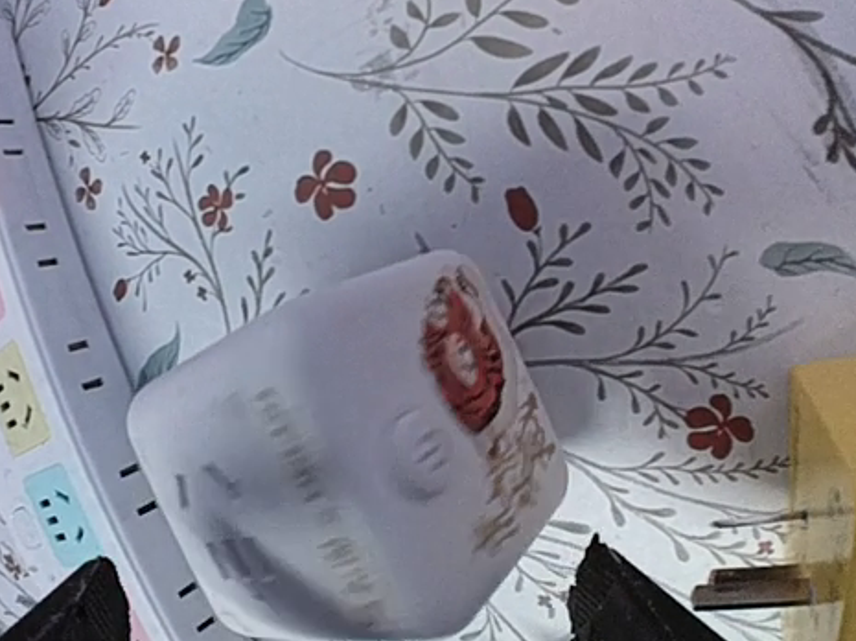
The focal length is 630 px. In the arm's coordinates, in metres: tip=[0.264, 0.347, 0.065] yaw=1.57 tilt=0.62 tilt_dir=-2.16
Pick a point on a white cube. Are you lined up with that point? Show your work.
White cube: pixel (348, 452)
Spot straight below the gripper: (350, 594)
Error right in the picture ≈ 0.003 m
Error up in the picture ≈ 0.028 m
Picture right, in the arm's axes = (cos(yaw), sin(yaw)) = (cos(1.57), sin(1.57)) = (0.001, 1.000)
Picture up, in the arm's axes = (-sin(yaw), cos(yaw)) = (-1.000, 0.001)
Move = error right × picture right + error up × picture up = 0.003 × (0.001, 1.000) + 0.028 × (-1.000, 0.001) = (-0.028, 0.003) m
New position = tip + move = (0.264, 0.347) + (-0.028, 0.003) = (0.236, 0.350) m
Length of the move = √((-0.028)² + 0.003²) = 0.028 m
Lined up (within 0.02 m)? 0.028 ≥ 0.02, so no
